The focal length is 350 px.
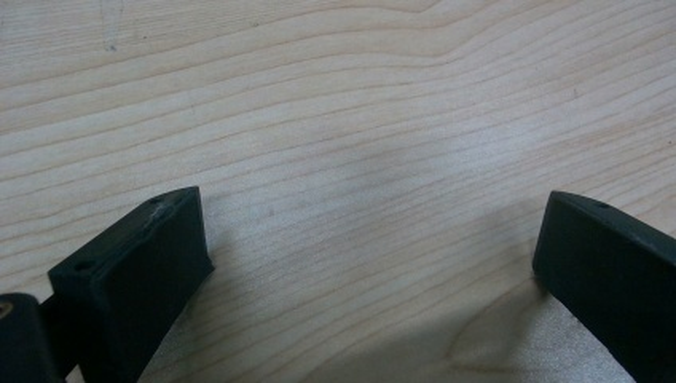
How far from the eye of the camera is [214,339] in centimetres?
8.9

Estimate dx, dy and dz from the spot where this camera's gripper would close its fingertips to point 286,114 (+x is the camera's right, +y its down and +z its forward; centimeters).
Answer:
(-2.7, -3.4, 0.5)

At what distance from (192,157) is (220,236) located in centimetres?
3.0

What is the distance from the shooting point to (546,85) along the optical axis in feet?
0.407

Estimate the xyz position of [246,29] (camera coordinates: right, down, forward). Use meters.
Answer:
(-0.036, -0.064, 0.136)

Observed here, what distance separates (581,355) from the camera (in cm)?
8.7

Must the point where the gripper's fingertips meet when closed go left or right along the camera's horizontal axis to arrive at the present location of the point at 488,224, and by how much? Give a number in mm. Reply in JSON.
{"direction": "right", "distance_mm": 35}

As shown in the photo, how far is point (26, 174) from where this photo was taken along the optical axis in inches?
4.31

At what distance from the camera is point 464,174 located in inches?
4.29

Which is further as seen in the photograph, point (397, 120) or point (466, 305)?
point (397, 120)

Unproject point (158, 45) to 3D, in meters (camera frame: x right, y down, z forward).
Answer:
(-0.069, -0.056, 0.133)

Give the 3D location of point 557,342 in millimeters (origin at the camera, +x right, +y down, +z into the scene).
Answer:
(56, 39, 89)

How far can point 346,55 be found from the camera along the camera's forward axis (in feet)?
0.427

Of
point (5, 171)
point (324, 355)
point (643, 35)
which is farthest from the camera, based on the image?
point (643, 35)

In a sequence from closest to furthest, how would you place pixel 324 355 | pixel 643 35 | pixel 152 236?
pixel 152 236 < pixel 324 355 < pixel 643 35

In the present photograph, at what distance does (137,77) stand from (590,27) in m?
0.176

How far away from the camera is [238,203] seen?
105 millimetres

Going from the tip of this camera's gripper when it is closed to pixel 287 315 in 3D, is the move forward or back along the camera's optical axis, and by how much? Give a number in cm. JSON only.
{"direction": "back", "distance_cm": 2.2}

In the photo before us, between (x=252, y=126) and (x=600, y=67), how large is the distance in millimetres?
129

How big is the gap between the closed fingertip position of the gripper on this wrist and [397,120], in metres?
0.034

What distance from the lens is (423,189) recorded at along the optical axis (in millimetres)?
107

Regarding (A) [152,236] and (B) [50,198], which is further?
(B) [50,198]

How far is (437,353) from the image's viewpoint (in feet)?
0.287

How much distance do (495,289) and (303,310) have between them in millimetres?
52

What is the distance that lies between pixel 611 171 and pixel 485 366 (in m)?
0.075

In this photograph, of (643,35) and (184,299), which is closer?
(184,299)

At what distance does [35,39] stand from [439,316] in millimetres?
177
